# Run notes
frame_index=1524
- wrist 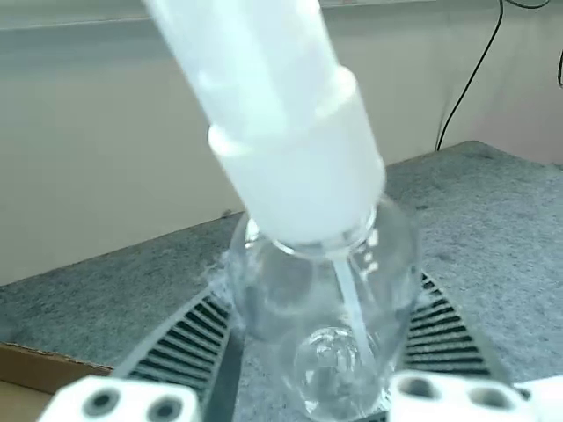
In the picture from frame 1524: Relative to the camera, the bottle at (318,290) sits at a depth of 9.9 cm.
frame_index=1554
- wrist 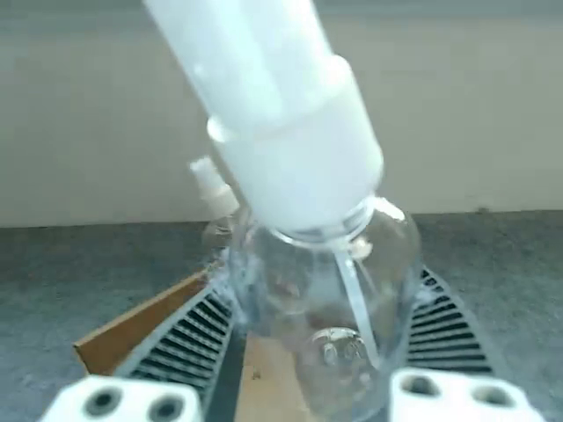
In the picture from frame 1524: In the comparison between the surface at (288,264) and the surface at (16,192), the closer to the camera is the surface at (288,264).
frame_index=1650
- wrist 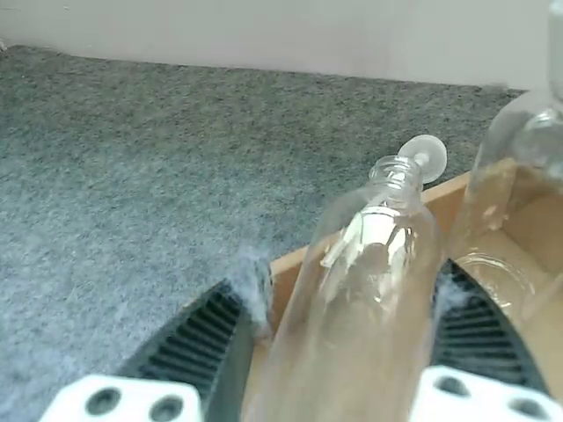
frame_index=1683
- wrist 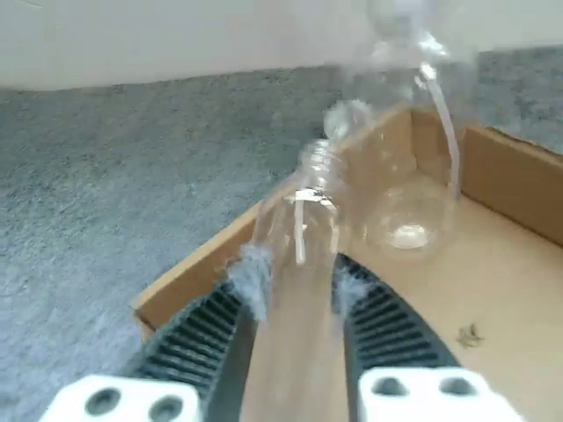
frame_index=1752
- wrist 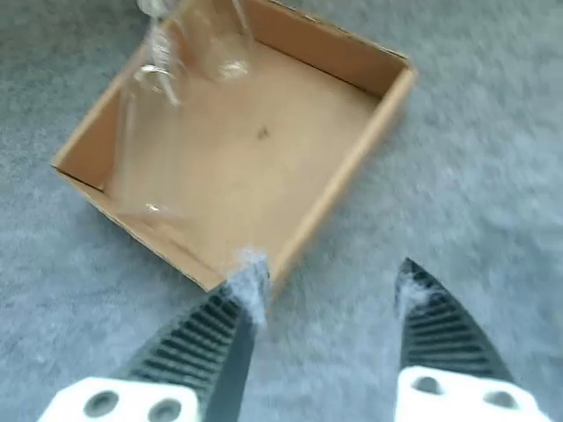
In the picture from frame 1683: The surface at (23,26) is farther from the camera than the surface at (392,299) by 26.5 cm.
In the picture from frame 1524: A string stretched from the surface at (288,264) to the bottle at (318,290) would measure 1.0 cm.
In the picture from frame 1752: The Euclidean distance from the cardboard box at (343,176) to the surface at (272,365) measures 11.2 cm.
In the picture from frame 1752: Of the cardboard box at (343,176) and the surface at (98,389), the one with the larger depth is the cardboard box at (343,176).
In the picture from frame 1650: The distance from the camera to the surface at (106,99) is 31.8 cm.
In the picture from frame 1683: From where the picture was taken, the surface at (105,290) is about 19.3 cm away.
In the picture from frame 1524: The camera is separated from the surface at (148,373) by 8.6 cm.
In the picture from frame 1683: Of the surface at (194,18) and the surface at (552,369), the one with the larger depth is the surface at (194,18).
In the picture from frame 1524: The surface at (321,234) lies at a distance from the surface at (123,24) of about 37.7 cm.
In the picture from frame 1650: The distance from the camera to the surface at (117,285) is 20.0 cm.
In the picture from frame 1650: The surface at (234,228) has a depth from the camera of 21.5 cm.
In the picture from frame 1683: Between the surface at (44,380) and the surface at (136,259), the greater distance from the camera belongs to the surface at (136,259).
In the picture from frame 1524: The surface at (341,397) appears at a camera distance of 11.4 cm.
